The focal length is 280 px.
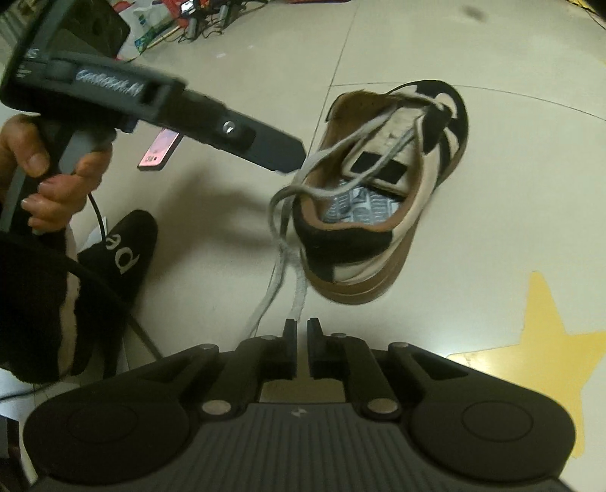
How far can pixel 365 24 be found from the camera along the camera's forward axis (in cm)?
41.7

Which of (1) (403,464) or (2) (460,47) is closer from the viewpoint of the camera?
(1) (403,464)

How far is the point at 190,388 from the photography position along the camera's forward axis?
0.064 meters

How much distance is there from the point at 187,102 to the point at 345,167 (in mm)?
131

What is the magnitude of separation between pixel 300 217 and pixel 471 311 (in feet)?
0.512

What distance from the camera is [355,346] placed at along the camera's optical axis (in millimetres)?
94

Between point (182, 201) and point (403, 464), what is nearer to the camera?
point (403, 464)

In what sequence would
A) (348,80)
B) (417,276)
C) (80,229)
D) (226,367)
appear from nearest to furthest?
(226,367)
(417,276)
(348,80)
(80,229)

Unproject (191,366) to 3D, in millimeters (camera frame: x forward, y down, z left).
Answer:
(74, 32, 32)

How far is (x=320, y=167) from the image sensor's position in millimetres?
195

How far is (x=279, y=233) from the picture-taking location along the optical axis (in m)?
0.277

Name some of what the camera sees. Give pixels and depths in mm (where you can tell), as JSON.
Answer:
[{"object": "black slipper", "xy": [125, 250], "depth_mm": 308}, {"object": "shoe", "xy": [383, 212]}, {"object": "pink phone", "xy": [159, 151], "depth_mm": 429}]

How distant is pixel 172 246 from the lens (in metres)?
0.335

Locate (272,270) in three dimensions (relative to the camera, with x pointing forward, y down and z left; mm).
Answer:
(271, 14, 26)

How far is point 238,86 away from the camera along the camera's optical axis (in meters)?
0.447

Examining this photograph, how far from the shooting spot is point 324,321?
0.771 ft

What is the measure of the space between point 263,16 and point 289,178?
725mm

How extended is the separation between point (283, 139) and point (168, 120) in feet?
0.204
